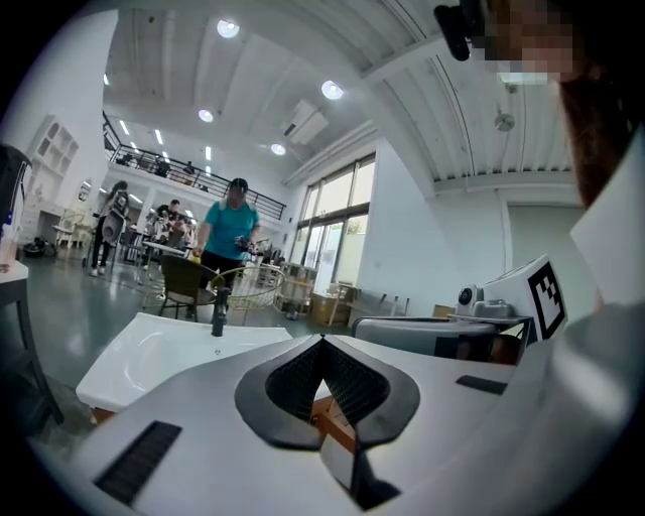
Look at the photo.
Looking at this photo, what's the depth of the spot at pixel (409, 175)? Report lengths in meters. Use a full sentence.
The distance from the camera to the spot at pixel (409, 175) is 2.44 meters.

How far is the spot at pixel (313, 202) from me, looking through this camera? Report lengths in meters. Use a full sentence.
Relative to the camera, the spot at pixel (313, 202) sits at a depth of 5.47 meters.

I need to know which of the spot at pixel (338, 279) and the spot at pixel (279, 152) is farther from the camera. Use a full sentence.
Depth comparison of the spot at pixel (338, 279) and the spot at pixel (279, 152): the farther is the spot at pixel (279, 152).

